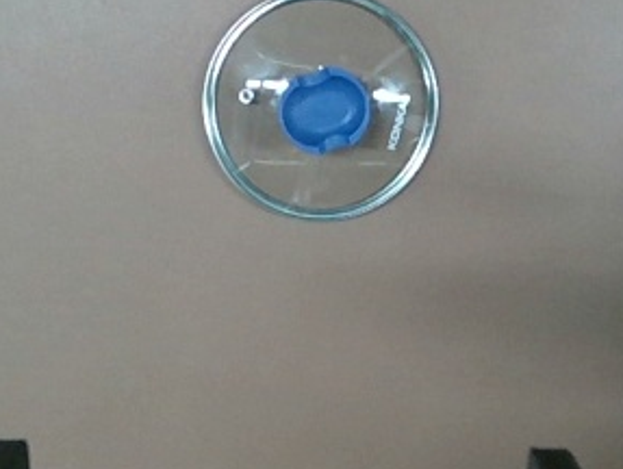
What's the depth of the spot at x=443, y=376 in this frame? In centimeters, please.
about 66.8 cm
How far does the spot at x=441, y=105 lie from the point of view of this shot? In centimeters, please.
about 62.3 cm
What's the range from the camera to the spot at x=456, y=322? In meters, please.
about 0.659 m
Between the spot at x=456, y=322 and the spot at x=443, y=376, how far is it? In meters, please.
about 0.045 m
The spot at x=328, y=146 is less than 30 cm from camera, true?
no
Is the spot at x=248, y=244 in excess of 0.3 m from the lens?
yes
